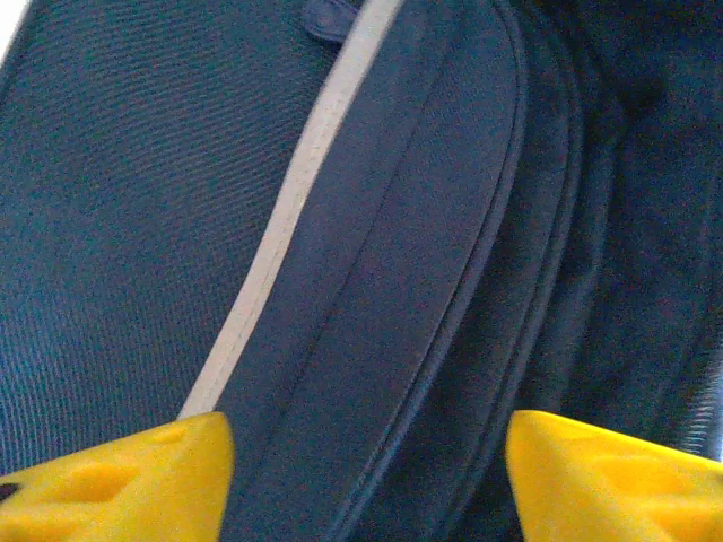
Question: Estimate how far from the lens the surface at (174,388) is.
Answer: The z-distance from the camera to the surface at (174,388) is 13.4 centimeters.

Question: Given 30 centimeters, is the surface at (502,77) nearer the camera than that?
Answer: yes

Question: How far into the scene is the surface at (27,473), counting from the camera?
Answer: The depth of the surface at (27,473) is 6.8 centimeters.

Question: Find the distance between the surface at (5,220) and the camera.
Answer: From the lens, the surface at (5,220) is about 13.6 centimeters away.

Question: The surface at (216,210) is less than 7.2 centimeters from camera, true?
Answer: no

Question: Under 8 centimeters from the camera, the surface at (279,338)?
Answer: no

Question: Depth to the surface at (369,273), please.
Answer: The depth of the surface at (369,273) is 12.8 centimeters.

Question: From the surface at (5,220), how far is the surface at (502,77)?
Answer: Between the surface at (5,220) and the surface at (502,77), the distance is 15.7 centimeters.

